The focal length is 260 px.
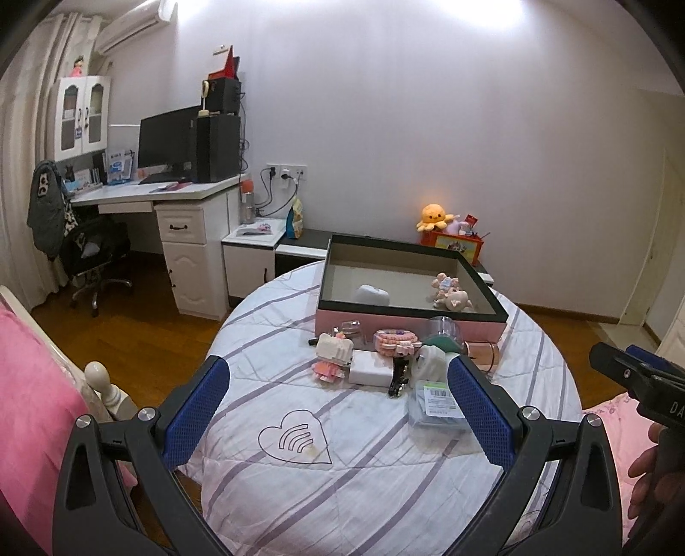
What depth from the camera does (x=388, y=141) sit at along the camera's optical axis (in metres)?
1.297

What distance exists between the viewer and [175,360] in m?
1.071

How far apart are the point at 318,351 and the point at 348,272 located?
9.39 inches

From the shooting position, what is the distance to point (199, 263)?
1180 mm

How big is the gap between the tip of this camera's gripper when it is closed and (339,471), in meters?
0.142

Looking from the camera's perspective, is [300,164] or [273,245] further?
[300,164]

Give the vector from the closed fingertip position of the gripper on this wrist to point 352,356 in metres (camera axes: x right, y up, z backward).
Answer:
(0.019, -0.051, -0.165)

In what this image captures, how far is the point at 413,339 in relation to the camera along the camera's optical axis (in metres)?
0.295

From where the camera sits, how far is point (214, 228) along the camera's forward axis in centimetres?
117.9

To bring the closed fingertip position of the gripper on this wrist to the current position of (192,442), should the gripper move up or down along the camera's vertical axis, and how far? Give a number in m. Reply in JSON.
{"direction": "down", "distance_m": 0.020}

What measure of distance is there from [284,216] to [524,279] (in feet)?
5.702

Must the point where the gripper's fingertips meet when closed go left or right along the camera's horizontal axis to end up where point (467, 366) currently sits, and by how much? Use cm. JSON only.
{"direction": "right", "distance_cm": 5.3}

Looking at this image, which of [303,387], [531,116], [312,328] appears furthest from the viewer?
[531,116]

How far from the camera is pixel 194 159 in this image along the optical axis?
109.8 centimetres

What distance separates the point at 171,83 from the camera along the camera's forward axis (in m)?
1.147

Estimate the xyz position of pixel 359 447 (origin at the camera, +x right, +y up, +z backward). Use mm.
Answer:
(22, -154, -209)

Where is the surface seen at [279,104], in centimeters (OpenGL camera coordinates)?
(-32.2, 100.9, -123.3)

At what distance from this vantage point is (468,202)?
55.20 inches

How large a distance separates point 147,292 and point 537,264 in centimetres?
277.8

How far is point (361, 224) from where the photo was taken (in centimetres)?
154.7

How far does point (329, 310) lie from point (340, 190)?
1269 millimetres

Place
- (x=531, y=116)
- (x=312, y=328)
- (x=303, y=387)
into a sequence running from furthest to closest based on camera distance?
(x=531, y=116) > (x=312, y=328) > (x=303, y=387)

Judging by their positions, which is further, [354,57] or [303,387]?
[354,57]

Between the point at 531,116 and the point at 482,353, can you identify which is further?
the point at 531,116

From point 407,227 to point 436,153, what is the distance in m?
0.482

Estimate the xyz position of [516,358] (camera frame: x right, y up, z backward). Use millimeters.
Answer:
(276, -117, -321)

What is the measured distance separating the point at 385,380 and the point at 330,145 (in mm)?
1377
